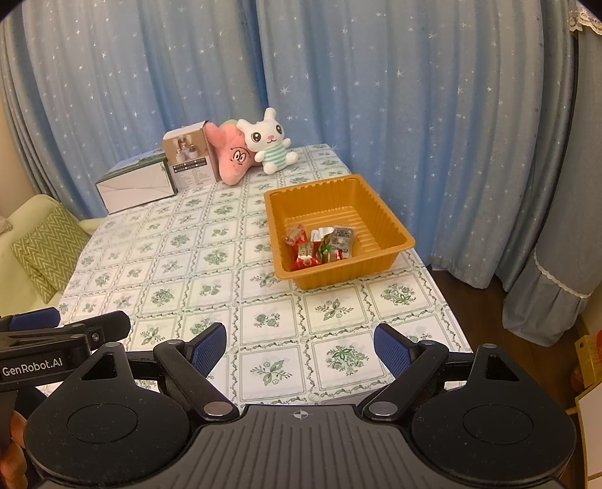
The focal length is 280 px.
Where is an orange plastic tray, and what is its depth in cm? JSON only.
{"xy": [343, 201], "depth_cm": 61.5}
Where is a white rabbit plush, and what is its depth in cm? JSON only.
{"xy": [264, 136], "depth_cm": 74.3}
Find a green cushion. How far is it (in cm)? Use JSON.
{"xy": [59, 230], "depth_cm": 107.7}
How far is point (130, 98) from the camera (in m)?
0.883
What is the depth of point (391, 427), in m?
0.050
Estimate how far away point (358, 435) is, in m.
0.049
